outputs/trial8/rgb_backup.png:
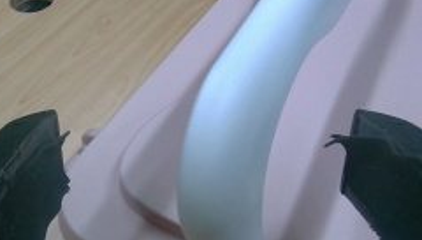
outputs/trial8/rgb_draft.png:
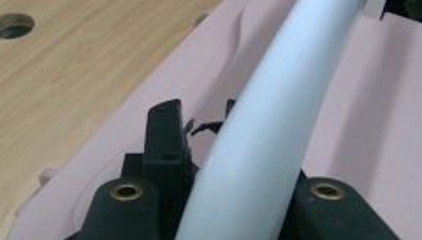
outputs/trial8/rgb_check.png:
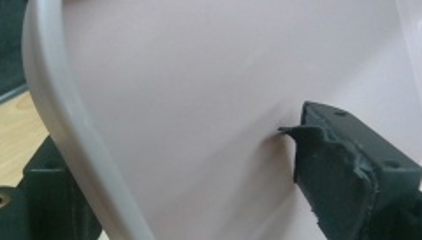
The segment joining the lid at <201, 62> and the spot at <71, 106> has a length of 5.7 cm.
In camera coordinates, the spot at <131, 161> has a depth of 9.6 cm.
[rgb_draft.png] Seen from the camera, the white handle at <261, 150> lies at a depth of 7.8 cm.
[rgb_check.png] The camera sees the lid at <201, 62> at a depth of 11.7 cm.
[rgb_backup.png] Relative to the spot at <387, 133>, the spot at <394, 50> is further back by 11.2 cm.
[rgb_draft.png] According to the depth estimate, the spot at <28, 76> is 36.6 cm from the camera.
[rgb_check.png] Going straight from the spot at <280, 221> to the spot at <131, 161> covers 7.1 cm.
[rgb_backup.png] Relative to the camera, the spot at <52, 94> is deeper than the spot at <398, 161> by 26.1 cm.
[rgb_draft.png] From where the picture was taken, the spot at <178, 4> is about 48.2 cm away.
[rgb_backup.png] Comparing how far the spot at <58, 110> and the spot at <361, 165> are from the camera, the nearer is the spot at <361, 165>.
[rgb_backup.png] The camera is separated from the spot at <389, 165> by 8.7 cm.
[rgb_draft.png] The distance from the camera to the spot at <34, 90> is 35.5 cm.
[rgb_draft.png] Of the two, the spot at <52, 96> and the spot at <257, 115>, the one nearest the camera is the spot at <257, 115>.
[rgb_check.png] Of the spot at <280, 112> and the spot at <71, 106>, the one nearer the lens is the spot at <71, 106>.
